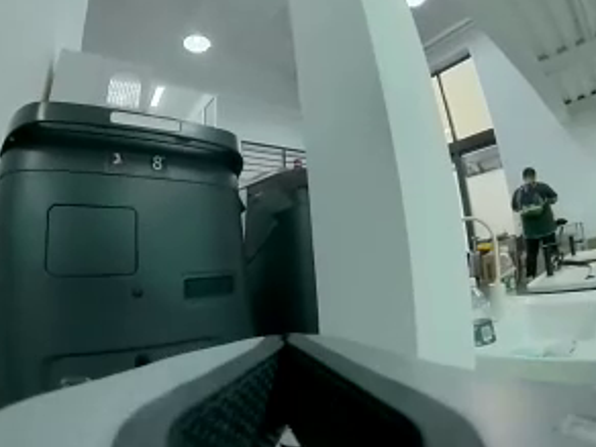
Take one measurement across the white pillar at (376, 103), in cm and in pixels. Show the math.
Physical size ≈ 28.7 cm
Endpoints: (302, 111), (434, 97)
Size in the image = √((434 − 302)² + (111 − 97)²) = 133 px
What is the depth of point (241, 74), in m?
6.101
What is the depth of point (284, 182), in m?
0.959
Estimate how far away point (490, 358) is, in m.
0.529
